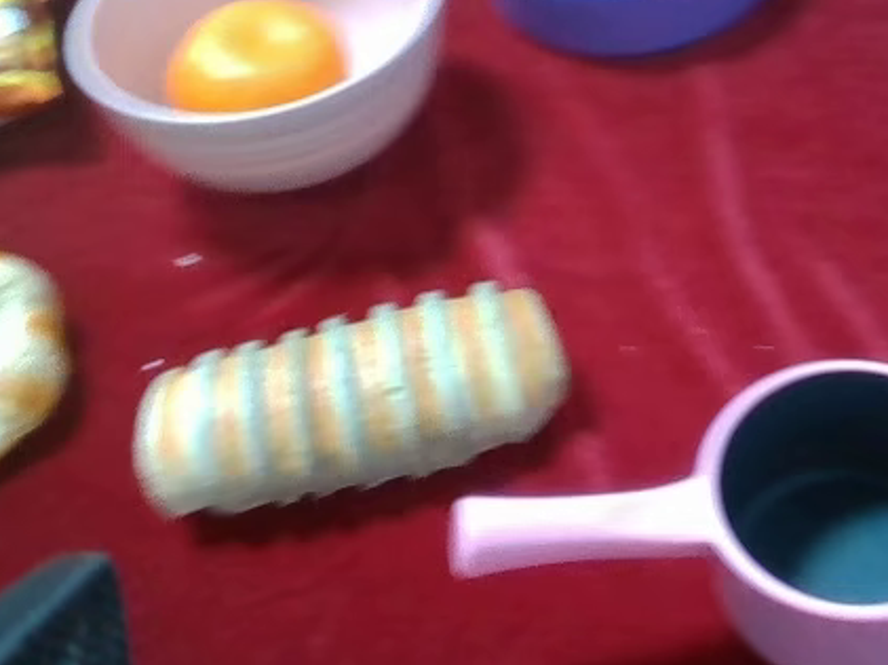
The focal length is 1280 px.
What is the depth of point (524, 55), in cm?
59.0
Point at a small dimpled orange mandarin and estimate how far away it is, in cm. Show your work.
Location: (264, 51)
Edge pixels: (167, 68), (335, 40)
Size in pixels = sqrt((335 - 167)^2 + (68 - 40)^2) = 170 px
Real size: about 6.9 cm
Depth = focal length * real size / size in pixels = 1280 * 6.9 / 170 = 52.0 cm
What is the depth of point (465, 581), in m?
0.417
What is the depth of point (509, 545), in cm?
35.1
